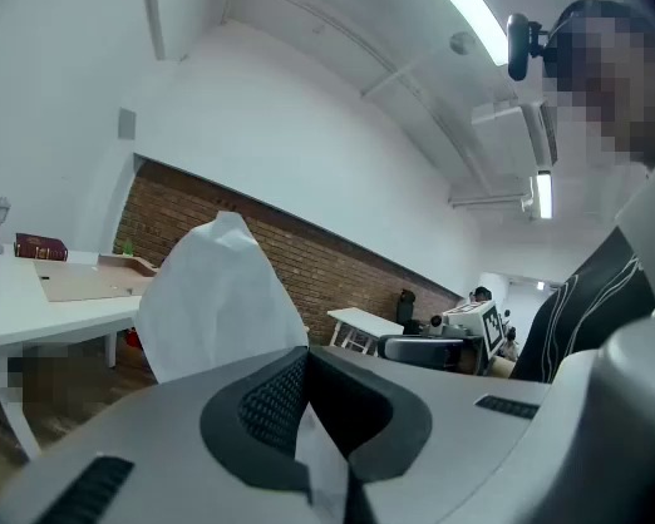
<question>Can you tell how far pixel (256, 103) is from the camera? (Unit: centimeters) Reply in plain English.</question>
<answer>From the viewpoint of this photo, pixel (256, 103) is 119 cm away.</answer>
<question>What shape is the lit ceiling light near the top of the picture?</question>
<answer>It is a long, narrow rectangle.</answer>
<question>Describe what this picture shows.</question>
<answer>A wrist or gripper camera looks past dark gripper jaws holding a crumpled white paper-like item in a white-walled room with a brick section, white tables, some equipment and a person at the right.</answer>
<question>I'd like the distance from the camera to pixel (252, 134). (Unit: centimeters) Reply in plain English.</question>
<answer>In camera coordinates, pixel (252, 134) has a depth of 123 cm.</answer>
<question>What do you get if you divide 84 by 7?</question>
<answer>84 divided by 7 is 12.</answer>
